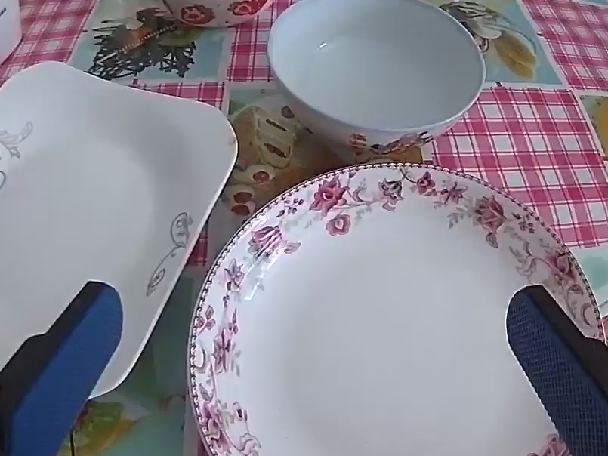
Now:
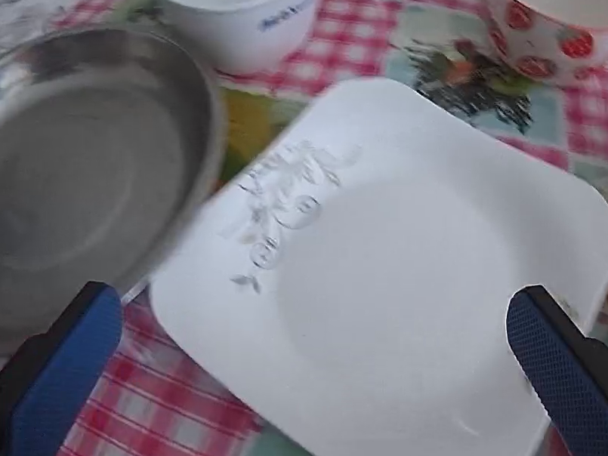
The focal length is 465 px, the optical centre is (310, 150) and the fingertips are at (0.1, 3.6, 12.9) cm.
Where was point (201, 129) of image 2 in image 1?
out of view
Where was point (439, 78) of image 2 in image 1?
[117, 48]
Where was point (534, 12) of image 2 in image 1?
out of view
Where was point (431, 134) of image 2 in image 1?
[84, 98]
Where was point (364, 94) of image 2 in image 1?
[30, 80]
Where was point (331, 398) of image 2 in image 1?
[11, 321]
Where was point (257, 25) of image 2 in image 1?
out of view
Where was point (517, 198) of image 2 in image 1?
[154, 134]
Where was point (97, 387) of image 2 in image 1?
out of view
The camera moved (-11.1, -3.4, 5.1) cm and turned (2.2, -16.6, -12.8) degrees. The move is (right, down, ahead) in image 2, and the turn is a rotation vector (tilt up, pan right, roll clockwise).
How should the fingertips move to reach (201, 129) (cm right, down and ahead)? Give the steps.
Match in image 1: out of view, so can't triangulate
Depth by eye ≈ 24.7 cm
Right of the camera = (x - centre x) · depth / focal length = (201 - 310) · 24.7 / 465 = -5.8 cm
Down from the camera = (y - centre y) · depth / focal length = (129 - 150) · 24.7 / 465 = -1.1 cm
From the fingertips = (right, down, depth) - fingertips = (-5.8, -1.1, 24.7) - (0.1, 3.6, 12.9) = (-5.9, -4.7, 11.8) cm
Between the fingers? no
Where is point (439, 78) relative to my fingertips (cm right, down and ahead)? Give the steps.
Match in image 1: (117, 48)
Lens distortion: too large to triangulate
Depth by eye ≈ 29.0 cm
Right of the camera ≈ 8.3 cm
Down from the camera ≈ -4.6 cm
From the fingertips = (right, down, depth) - fingertips = (8.3, -4.6, 29.0) - (0.1, 3.6, 12.9) = (8.2, -8.2, 16.1) cm
Between the fingers? no
